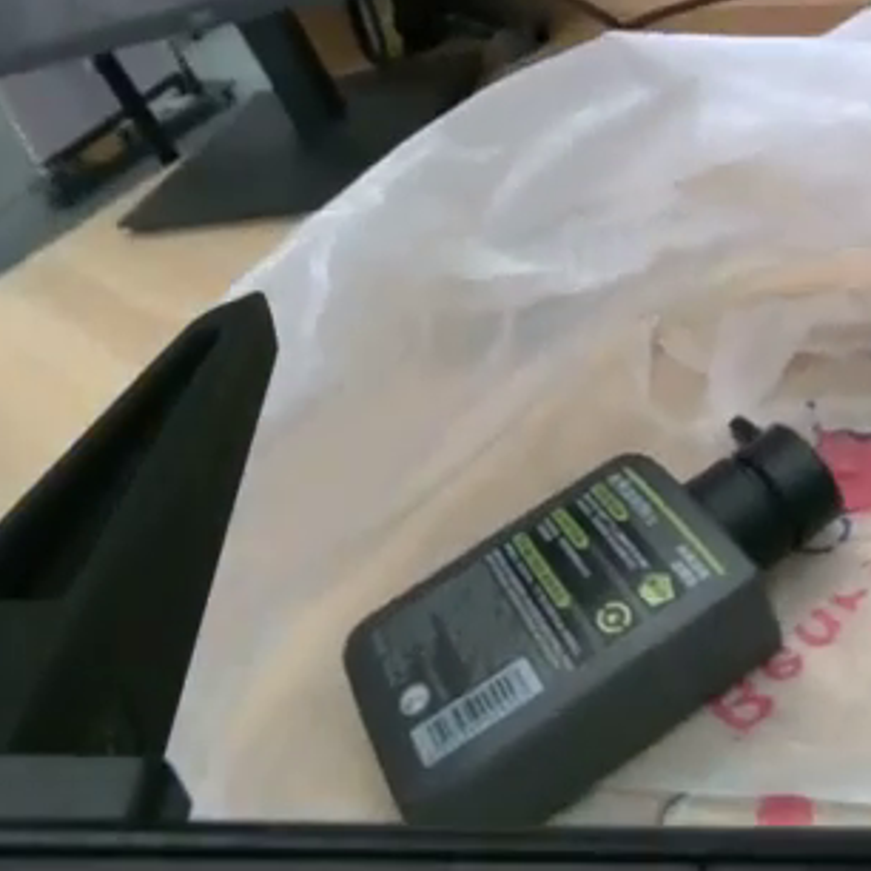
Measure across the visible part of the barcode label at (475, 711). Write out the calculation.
Physical size ≈ 3.2 cm
Endpoints: (417, 751), (535, 672)
Apparent size = √((535 − 417)² + (751 − 672)²) = 142 px
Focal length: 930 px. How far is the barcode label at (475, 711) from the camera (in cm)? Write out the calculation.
Depth = focal length × physical size / apparent size = 930 × 3.2 / 142 = 21.0 cm
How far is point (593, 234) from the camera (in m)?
0.266
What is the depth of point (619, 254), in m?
0.273
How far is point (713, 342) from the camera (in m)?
0.315
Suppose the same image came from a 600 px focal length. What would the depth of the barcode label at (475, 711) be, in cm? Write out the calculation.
Depth = focal length × physical size / apparent size = 600 × 3.2 / 142 = 13.5 cm
